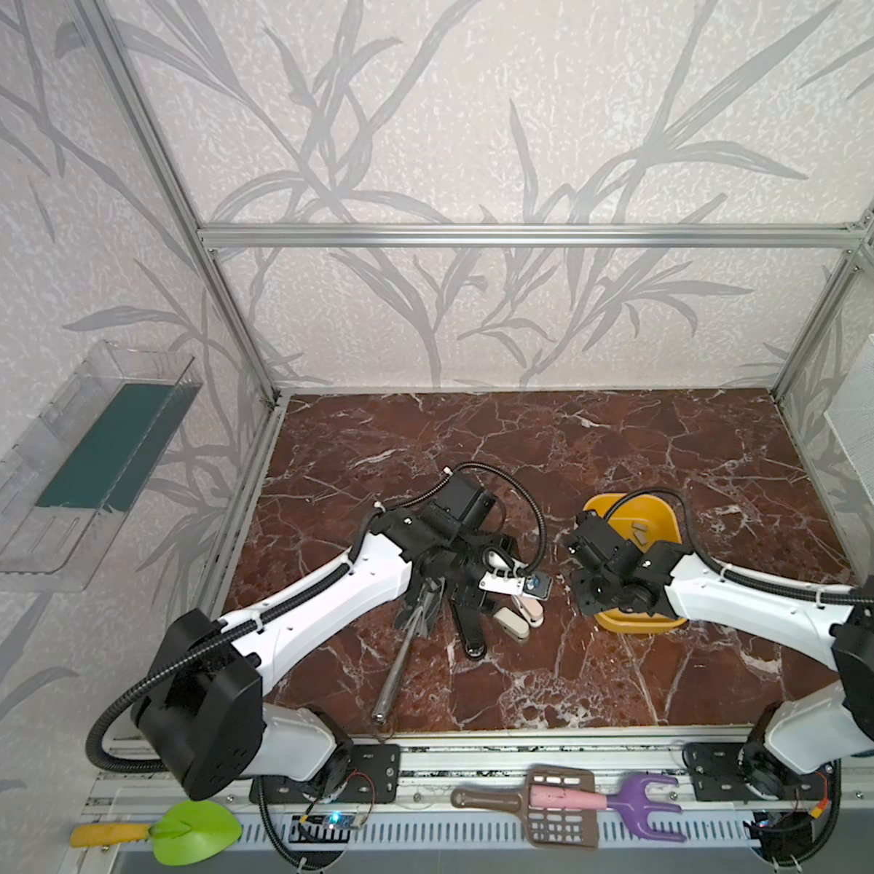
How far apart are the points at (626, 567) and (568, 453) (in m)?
0.469
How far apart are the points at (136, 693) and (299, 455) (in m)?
0.762
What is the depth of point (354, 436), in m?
1.156
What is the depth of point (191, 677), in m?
0.462
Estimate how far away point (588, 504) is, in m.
0.967
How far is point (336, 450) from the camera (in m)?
1.135
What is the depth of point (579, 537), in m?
0.696
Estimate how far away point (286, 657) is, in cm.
45.8
